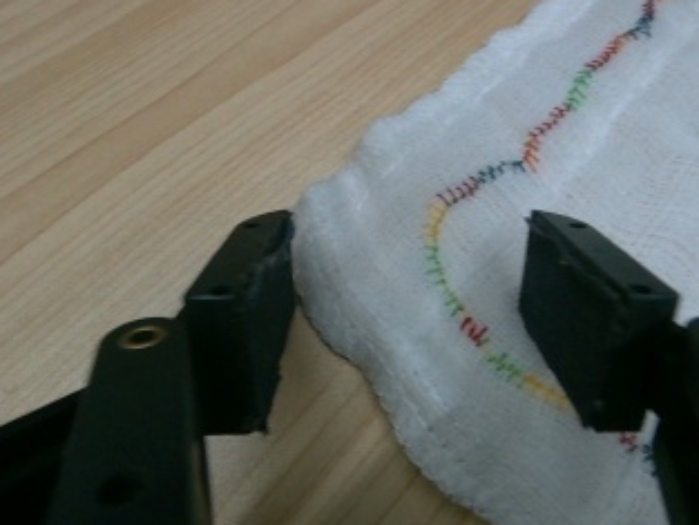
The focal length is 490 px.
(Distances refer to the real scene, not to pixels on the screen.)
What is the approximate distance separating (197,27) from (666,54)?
0.142 metres

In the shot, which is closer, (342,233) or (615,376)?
(615,376)

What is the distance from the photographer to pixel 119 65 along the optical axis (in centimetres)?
14.0

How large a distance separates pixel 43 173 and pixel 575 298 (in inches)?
4.95

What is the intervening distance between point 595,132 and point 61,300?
0.139 metres

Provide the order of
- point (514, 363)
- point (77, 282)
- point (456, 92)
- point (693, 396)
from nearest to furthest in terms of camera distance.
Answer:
point (693, 396), point (514, 363), point (77, 282), point (456, 92)

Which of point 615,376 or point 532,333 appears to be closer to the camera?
point 615,376

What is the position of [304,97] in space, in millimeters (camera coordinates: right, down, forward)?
(-12, -46, 135)

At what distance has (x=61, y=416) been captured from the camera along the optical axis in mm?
68

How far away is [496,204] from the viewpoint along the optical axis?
4.68 inches

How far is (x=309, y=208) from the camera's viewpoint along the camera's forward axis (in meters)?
0.113

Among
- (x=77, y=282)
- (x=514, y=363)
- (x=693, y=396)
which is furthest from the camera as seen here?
(x=77, y=282)

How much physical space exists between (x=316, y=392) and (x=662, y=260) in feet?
0.285

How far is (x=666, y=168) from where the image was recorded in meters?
0.123

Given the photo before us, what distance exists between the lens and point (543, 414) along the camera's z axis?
0.090 metres

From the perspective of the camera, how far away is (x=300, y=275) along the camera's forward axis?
0.101 metres

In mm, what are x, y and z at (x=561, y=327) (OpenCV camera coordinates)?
(37, 11, 82)

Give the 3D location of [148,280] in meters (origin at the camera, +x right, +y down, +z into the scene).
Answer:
(-0.045, 0.004, 0.112)

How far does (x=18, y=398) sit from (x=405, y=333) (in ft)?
0.262

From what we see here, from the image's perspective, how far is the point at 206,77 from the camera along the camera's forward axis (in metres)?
0.138

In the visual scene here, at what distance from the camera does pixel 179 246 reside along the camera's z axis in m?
0.116

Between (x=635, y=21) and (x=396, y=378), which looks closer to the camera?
(x=396, y=378)

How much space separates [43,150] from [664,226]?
0.158 metres
